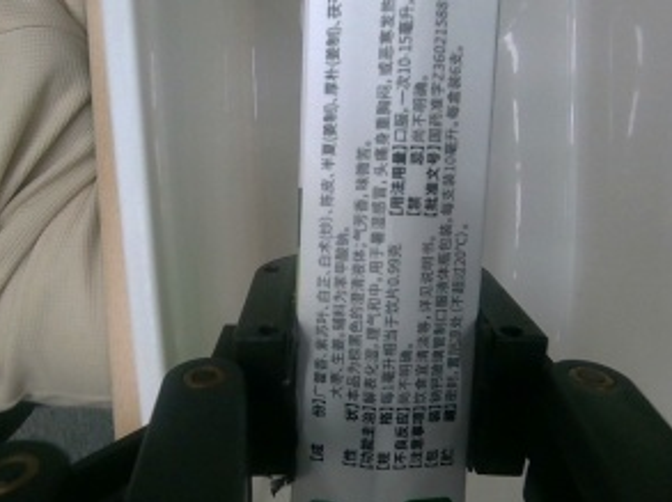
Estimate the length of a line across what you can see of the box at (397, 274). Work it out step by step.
Real size ≈ 2.9 cm
Edges: (299, 271), (480, 278)
Size in pixels = √((480 − 299)² + (278 − 271)²) = 181 px
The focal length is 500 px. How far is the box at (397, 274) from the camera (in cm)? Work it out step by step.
Depth = focal length × real size / size in pixels = 500 × 2.9 / 181 = 8.0 cm
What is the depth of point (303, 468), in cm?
8.4
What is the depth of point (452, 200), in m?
0.077
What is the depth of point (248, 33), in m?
0.225
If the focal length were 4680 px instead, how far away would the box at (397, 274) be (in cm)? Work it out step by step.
Depth = focal length × real size / size in pixels = 4680 × 2.9 / 181 = 75.0 cm
